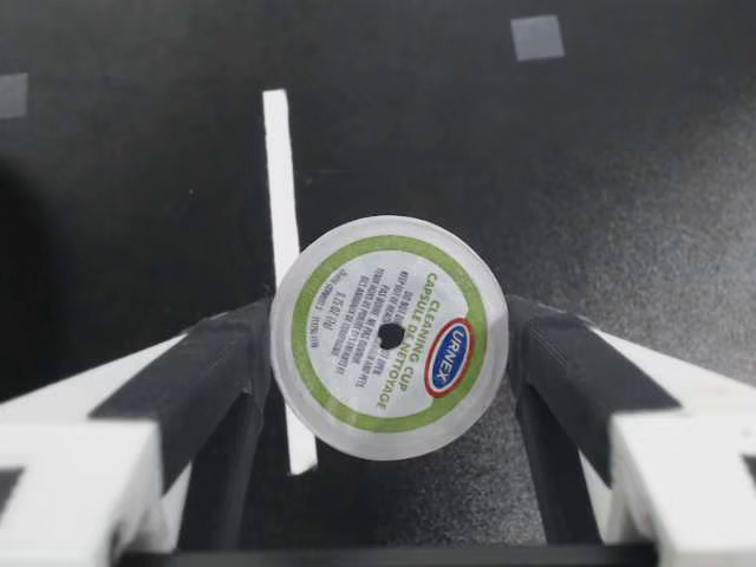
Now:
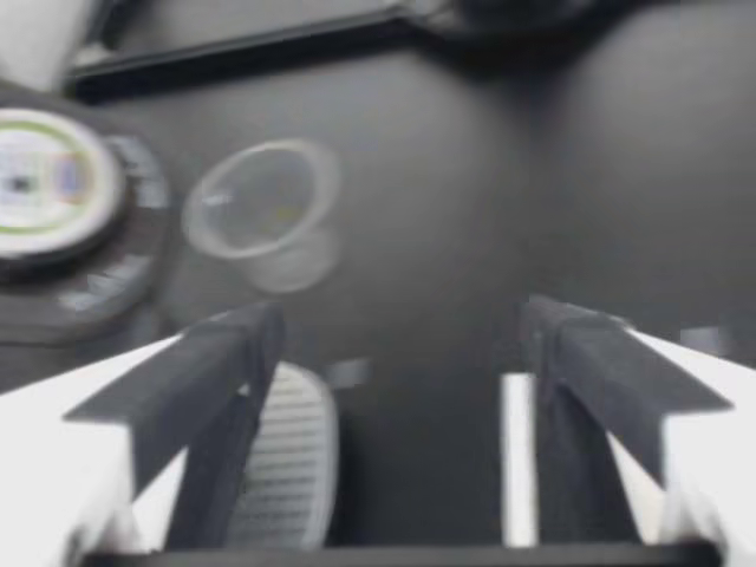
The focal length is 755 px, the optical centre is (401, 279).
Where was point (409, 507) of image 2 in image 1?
[121, 313]
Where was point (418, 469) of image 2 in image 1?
[133, 255]
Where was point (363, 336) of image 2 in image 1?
[30, 50]
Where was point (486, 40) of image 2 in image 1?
out of view
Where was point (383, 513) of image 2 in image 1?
[80, 326]
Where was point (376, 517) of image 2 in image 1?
[69, 334]
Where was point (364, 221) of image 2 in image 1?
out of view
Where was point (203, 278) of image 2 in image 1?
out of view
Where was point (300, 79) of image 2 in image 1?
out of view
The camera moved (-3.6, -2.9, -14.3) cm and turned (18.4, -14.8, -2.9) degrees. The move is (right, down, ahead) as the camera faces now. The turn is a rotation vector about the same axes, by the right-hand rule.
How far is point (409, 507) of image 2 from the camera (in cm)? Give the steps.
Match in image 1: (121, 313)
Lens distortion: small
Corrected for the turn = (121, 313) rotated by (-18.4, 14.8, 2.9) degrees = (311, 550)
Shift in x = 311 - 409 = -98 px
Pixels from centre = 311 - 401 = -90 px
Depth = (focal length * move right - pixels from centre * move ahead) / shift = (755 * (-3.6) - (-90) * (-14.3)) / (-98) = (-2718 - 1287) / (-98) = -4005 / (-98) = 40.9 cm
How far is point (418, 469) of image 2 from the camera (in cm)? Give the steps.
Match in image 1: (133, 255)
Lens distortion: small
Corrected for the turn = (133, 255) rotated by (-18.4, 14.8, 2.9) degrees = (329, 491)
Shift in x = 329 - 418 = -89 px
Pixels from centre = 329 - 401 = -72 px
Depth = (focal length * move right - pixels from centre * move ahead) / shift = (755 * (-3.6) - (-72) * (-14.3)) / (-89) = (-2718 - 1029.6) / (-89) = -3747.6 / (-89) = 42.1 cm
